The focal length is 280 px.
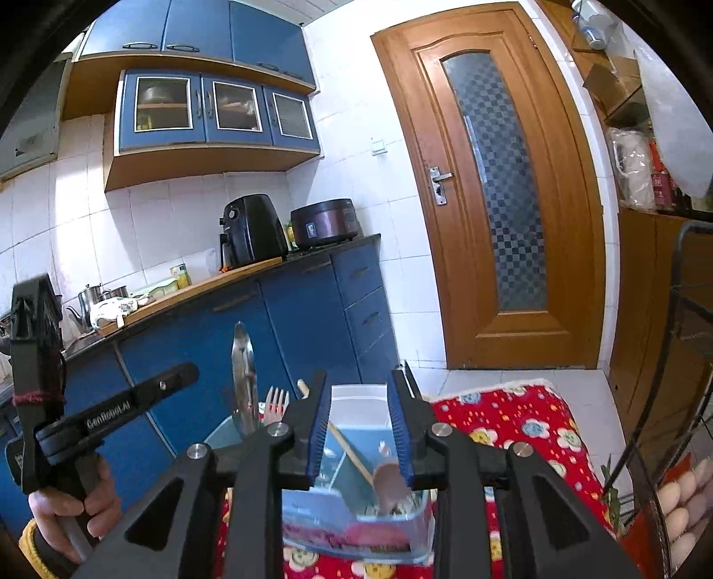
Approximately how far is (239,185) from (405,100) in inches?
37.60

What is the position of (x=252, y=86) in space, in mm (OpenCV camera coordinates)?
(-503, -1073, 909)

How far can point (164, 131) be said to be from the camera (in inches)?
24.48

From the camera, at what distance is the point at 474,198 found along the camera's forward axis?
42.04 inches

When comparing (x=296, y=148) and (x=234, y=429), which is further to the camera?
(x=296, y=148)

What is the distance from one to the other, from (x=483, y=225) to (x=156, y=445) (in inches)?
56.15

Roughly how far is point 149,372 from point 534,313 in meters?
1.465

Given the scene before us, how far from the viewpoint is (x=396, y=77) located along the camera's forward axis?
97.9 cm

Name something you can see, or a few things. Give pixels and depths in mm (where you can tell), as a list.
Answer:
- red flowered cloth (526, 428): 279 mm
- fork (274, 403): 224 mm
- wooden spoon (388, 483): 135 mm
- wire rack (686, 401)
- knife (243, 370): 235 mm
- light blue utensil basket (357, 530): 156 mm

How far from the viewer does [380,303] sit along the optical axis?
1439 mm

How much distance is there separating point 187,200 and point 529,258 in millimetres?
1585

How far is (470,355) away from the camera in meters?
1.342

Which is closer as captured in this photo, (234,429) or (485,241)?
(234,429)

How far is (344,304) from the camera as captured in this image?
3.834 ft

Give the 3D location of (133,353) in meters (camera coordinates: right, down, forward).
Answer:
(-0.509, 0.101, 0.462)

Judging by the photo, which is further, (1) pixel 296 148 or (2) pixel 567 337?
(1) pixel 296 148

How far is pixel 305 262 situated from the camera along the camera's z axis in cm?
96.6

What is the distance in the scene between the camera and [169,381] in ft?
0.533
